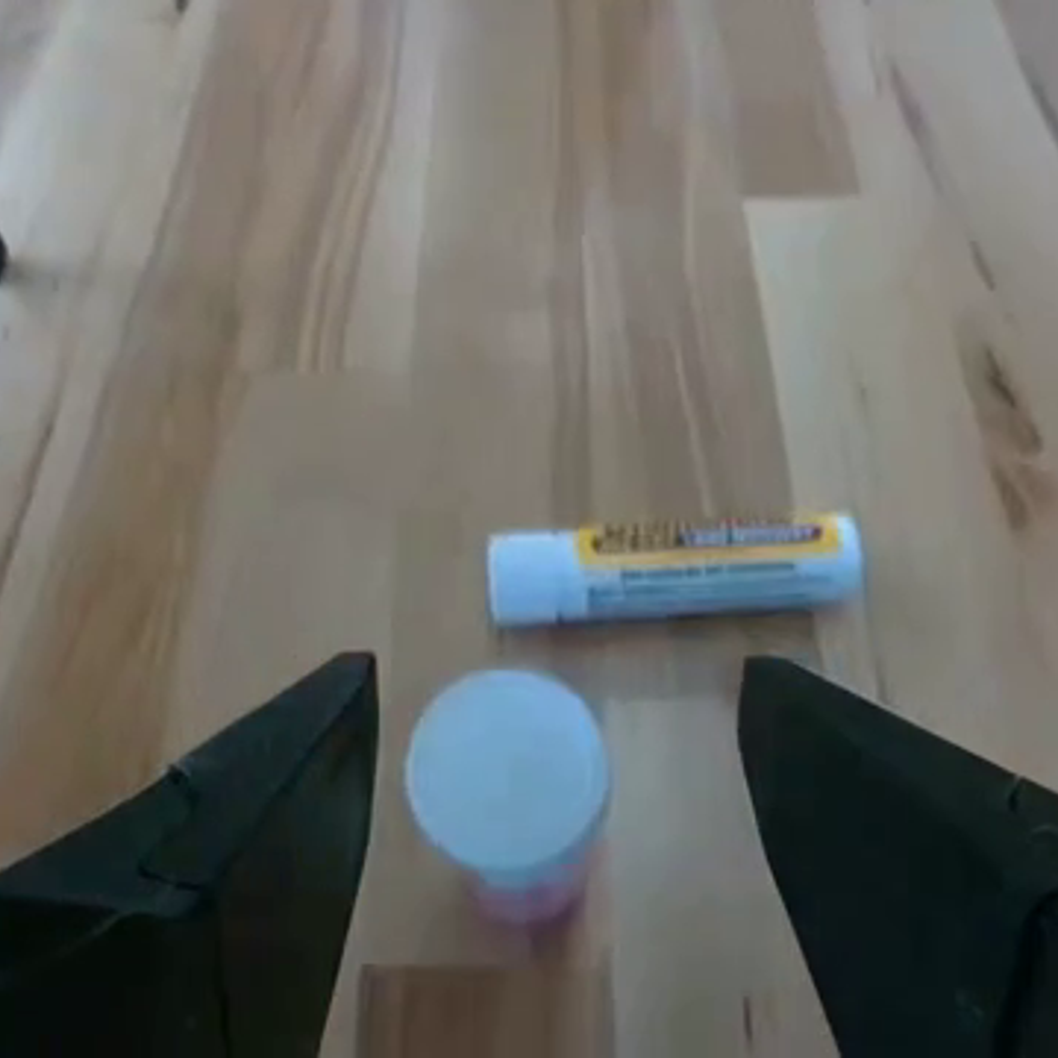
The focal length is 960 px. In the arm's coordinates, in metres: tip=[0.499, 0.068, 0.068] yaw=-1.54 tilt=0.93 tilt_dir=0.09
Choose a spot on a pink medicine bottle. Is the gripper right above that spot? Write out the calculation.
Pink medicine bottle: pixel (506, 792)
Spot straight below the gripper: (580, 751)
Error right in the picture ≈ -0.010 m
Error up in the picture ≈ -0.005 m
Picture right, in the arm's axes = (cos(yaw), sin(yaw)) = (cos(-1.54), sin(-1.54)) = (0.031, -1.000)
Picture up, in the arm's axes = (-sin(yaw), cos(yaw)) = (1.000, 0.031)
Move = error right * picture right + error up * picture up = -0.010 * (0.031, -1.000) + (-0.005) * (1.000, 0.031) = (-0.005, 0.010) m
Goal = tip + move = (0.499, 0.068) + (-0.005, 0.010) = (0.494, 0.078) m
Length of the move = sqrt((-0.005)^2 + 0.010^2) = 0.011 m
Lined up (within 0.02 m)? 0.011 < 0.02, so yes
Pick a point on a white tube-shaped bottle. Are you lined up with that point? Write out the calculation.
White tube-shaped bottle: pixel (677, 568)
Spot straight below the gripper: (580, 751)
Error right in the picture ≈ 0.021 m
Error up in the picture ≈ 0.053 m
Picture right, in the arm's axes = (cos(yaw), sin(yaw)) = (cos(-1.54), sin(-1.54)) = (0.031, -1.000)
Picture up, in the arm's axes = (-sin(yaw), cos(yaw)) = (1.000, 0.031)
Move = error right * picture right + error up * picture up = 0.021 * (0.031, -1.000) + 0.053 * (1.000, 0.031) = (0.054, -0.019) m
Goal = tip + move = (0.499, 0.068) + (0.054, -0.019) = (0.553, 0.049) m
Length of the move = sqrt(0.054^2 + (-0.019)^2) = 0.057 m
Lined up (within 0.02 m)? 0.057 >= 0.02, so no
